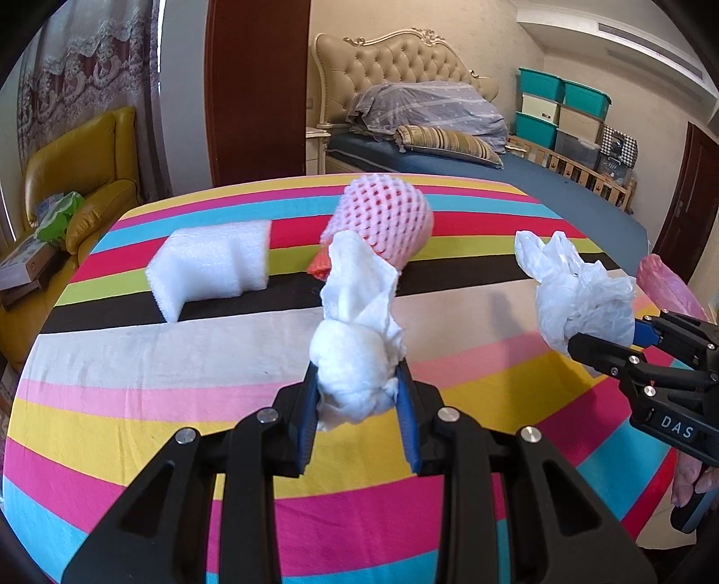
Operator: Give the depth of the spot at 434,294 relative to the camera. Roughly is fine. Tell me briefly.
Robot: About 216 mm from the camera.
Operator: Of the spot at 478,207 and the spot at 317,281, which sits deeper in the scene? Tell me briefly.
Robot: The spot at 478,207.
Operator: Do you think the spot at 480,313 or the spot at 390,455 is closer to the camera? Tell me briefly.
Robot: the spot at 390,455
Operator: From the viewpoint of this shot, is the spot at 373,101 under 600 mm away?
Robot: no
Operator: What's the depth of the spot at 137,404 in this frame? Roughly is fine. Tell me briefly.
Robot: Close to 123 mm.
Operator: how far between the spot at 137,404 and the spot at 480,313
Roughly is fine. Tell me briefly.
Robot: roughly 254 mm
Operator: Kindly provide the distance between the spot at 317,281 and the spot at 434,294. Roughly is fine. Tell me briefly.
Robot: Best guess: 94 mm.
